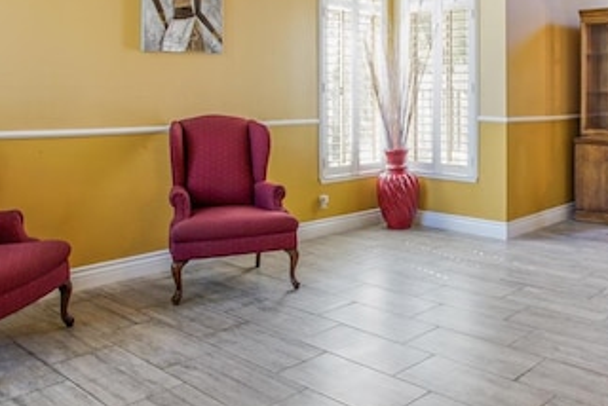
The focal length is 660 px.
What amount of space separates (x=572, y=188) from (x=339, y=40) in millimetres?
2732

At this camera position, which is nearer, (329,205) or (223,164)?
(223,164)

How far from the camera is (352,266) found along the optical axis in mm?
4790

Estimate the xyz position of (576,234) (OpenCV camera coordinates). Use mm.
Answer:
(2363, 276, 5518)

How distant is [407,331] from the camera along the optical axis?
3457 mm

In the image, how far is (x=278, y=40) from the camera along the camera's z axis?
5317 mm

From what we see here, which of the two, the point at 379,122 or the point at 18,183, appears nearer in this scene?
the point at 18,183

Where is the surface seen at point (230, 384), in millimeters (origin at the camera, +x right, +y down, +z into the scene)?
(-298, 766, 2952)

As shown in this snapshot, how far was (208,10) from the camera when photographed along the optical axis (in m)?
4.84

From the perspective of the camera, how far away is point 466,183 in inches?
227

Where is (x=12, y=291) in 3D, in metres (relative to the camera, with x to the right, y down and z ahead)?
(-1.31, 0.39, 3.26)

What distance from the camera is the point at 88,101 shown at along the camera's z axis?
172 inches

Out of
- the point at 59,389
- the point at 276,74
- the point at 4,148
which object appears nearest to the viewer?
the point at 59,389

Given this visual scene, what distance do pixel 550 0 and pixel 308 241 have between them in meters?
3.12

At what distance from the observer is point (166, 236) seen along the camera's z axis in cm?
486

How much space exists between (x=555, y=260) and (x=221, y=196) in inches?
96.2

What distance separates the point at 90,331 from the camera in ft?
12.2

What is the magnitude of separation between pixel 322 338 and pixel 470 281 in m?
1.33

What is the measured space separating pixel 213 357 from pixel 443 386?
1108mm

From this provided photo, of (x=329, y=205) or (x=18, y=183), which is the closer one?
(x=18, y=183)

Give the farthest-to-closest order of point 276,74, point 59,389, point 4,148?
point 276,74 > point 4,148 > point 59,389

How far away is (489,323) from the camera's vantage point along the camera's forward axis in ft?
11.5

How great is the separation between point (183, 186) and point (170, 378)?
5.30 feet
